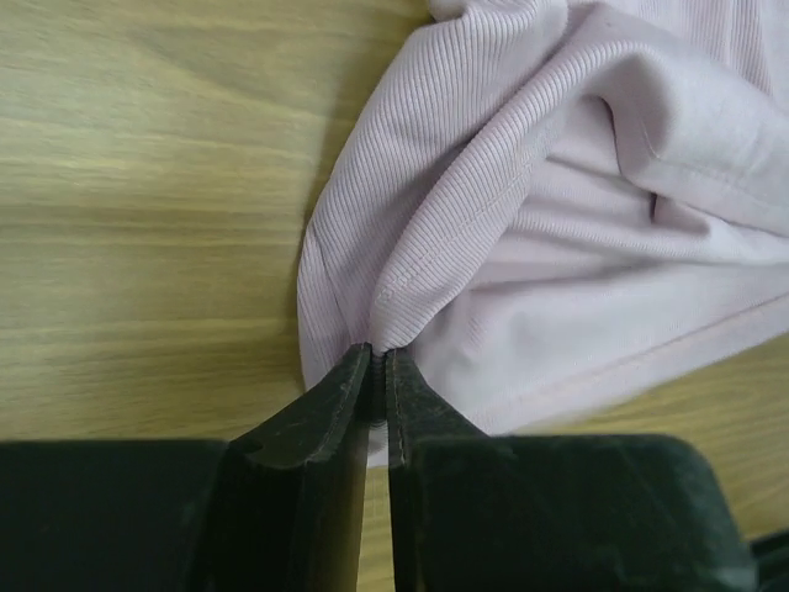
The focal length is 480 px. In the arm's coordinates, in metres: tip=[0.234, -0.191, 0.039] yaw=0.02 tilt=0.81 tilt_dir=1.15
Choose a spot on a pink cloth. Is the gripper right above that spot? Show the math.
Pink cloth: at (551, 212)
Where the gripper would land: (348, 334)
Offset right in the picture ≈ 0.068 m
Offset up in the picture ≈ 0.043 m
Picture right, in the arm's axes = (cos(yaw), sin(yaw)) = (cos(0.02), sin(0.02)) = (1.000, 0.020)
Picture up, in the arm's axes = (-sin(yaw), cos(yaw)) = (-0.020, 1.000)
Move = offset right * picture right + offset up * picture up = 0.068 * (1.000, 0.020) + 0.043 * (-0.020, 1.000) = (0.067, 0.044) m
Target = tip + move = (0.234, -0.191) + (0.067, 0.044) = (0.301, -0.147) m
Length of the move = sqrt(0.067^2 + 0.044^2) = 0.080 m
Lined up (within 0.02 m)? 0.080 >= 0.02, so no
